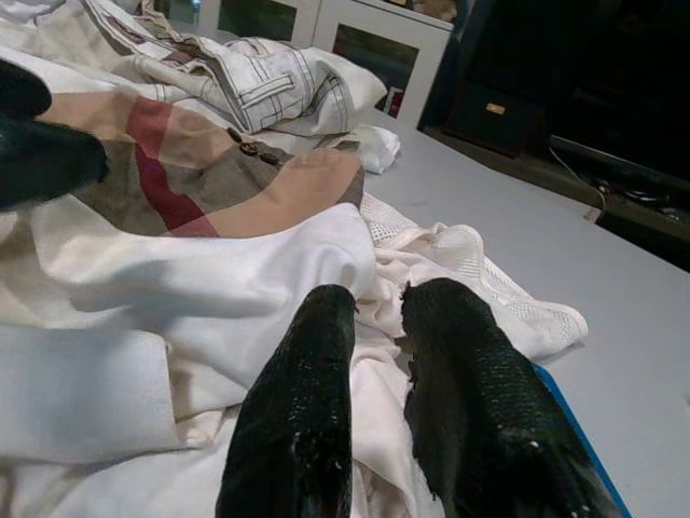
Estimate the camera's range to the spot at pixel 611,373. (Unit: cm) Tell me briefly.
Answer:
The spot at pixel 611,373 lies at roughly 29.5 cm from the camera.
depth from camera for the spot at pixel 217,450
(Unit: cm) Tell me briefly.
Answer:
From the lens, the spot at pixel 217,450 is about 15.6 cm away.
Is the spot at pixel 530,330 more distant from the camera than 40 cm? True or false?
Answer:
false
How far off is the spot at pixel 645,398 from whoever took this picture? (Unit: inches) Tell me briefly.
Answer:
The spot at pixel 645,398 lies at roughly 11.0 in from the camera.
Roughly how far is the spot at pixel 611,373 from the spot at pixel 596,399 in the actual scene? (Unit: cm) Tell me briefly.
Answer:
The distance from the spot at pixel 611,373 to the spot at pixel 596,399 is 4.2 cm.
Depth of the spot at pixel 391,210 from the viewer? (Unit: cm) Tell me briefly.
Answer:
The distance from the camera to the spot at pixel 391,210 is 29.1 cm.
